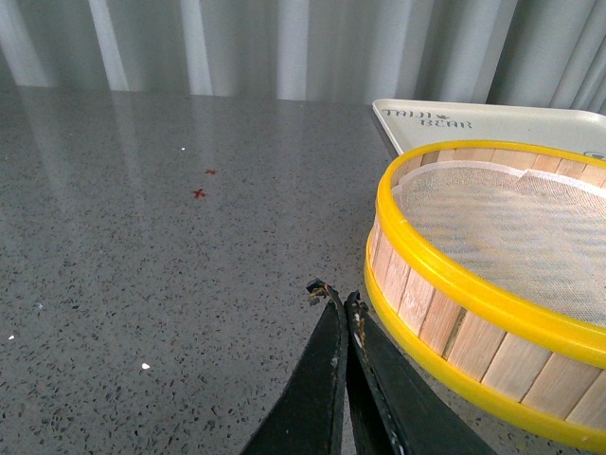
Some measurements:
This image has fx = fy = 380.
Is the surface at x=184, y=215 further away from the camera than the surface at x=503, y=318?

yes

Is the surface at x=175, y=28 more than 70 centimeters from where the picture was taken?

no

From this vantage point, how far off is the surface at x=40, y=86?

63.2 centimeters

